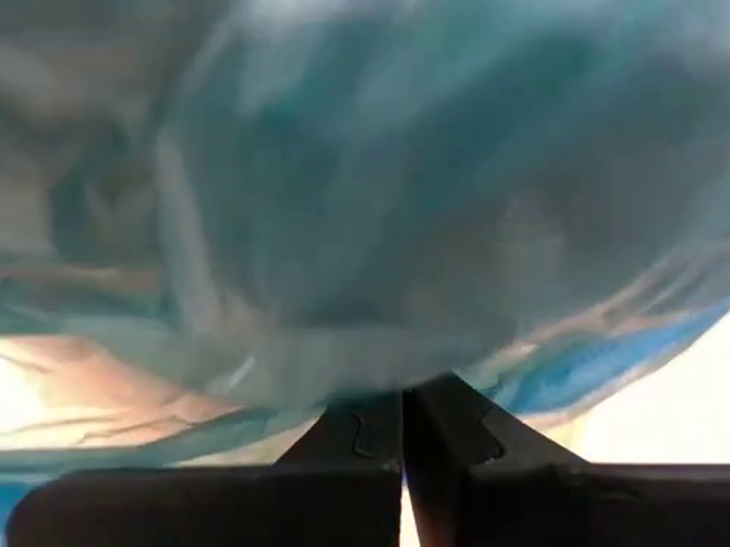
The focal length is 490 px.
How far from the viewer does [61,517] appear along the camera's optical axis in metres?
0.034

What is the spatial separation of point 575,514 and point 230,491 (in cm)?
2.6

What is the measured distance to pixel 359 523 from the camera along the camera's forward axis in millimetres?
36

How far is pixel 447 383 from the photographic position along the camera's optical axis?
8.1 cm

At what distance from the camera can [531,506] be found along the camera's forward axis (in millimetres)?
44

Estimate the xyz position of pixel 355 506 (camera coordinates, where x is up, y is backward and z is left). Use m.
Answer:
(-0.017, -0.035, 0.001)

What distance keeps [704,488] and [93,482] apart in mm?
44

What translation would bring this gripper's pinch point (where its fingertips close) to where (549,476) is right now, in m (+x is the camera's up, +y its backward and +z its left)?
(0.003, 0.068, -0.008)

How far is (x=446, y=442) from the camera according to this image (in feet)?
0.215

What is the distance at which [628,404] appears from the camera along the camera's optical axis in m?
0.316

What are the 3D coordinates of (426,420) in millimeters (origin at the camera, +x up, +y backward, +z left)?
(-22, -74, -9)

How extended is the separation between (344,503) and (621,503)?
0.020m

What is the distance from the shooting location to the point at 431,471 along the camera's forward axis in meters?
0.074

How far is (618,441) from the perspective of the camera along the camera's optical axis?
30.2 cm

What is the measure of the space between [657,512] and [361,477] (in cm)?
2.2

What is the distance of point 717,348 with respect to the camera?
1.208ft

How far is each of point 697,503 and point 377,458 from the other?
0.032 m

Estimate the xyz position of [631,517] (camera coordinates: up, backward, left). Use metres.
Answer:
(-0.018, -0.036, -0.020)
